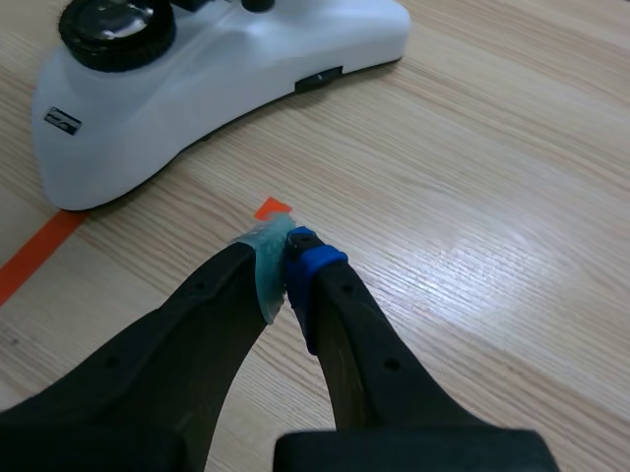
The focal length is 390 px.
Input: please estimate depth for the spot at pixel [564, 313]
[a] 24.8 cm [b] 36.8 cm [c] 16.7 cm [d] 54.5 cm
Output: [a]
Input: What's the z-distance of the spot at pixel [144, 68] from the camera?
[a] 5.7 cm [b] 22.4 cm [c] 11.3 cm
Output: [b]
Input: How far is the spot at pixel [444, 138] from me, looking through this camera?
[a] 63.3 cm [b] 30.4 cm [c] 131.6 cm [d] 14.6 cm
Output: [b]
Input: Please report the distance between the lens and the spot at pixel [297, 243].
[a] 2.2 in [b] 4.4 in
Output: [b]
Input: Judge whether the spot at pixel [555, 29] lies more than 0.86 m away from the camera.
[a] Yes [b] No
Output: [b]
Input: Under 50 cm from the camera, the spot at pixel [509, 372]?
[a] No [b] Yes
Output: [b]
